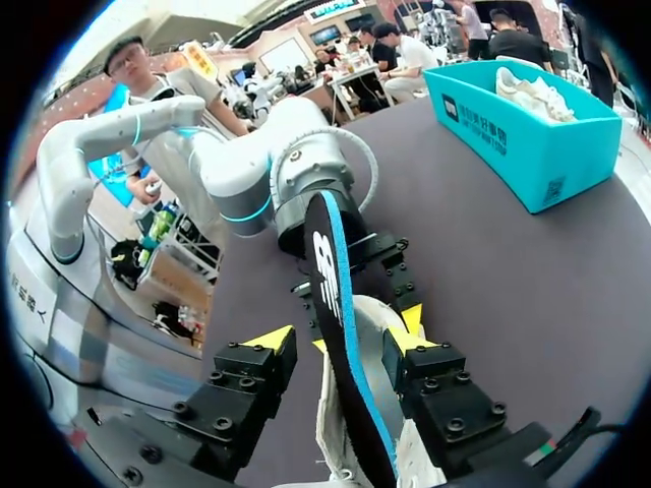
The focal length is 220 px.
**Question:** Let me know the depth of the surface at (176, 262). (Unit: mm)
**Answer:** About 1563 millimetres.

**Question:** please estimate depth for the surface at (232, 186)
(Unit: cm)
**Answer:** About 25.3 centimetres.

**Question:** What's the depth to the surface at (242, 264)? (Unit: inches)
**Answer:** About 17.7 inches.

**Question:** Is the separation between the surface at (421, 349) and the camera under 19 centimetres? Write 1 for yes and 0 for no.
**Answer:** 1

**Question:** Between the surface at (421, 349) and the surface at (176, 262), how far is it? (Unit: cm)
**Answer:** About 215.3 centimetres.

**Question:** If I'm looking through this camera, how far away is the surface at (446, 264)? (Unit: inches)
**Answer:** About 9.6 inches.

